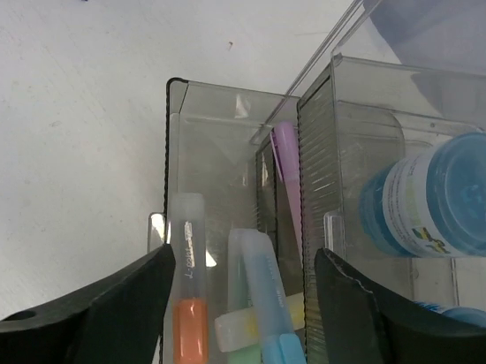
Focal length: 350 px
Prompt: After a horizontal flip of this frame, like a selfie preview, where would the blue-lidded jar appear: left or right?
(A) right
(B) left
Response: B

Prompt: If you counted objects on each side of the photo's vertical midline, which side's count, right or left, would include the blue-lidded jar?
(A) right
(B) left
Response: A

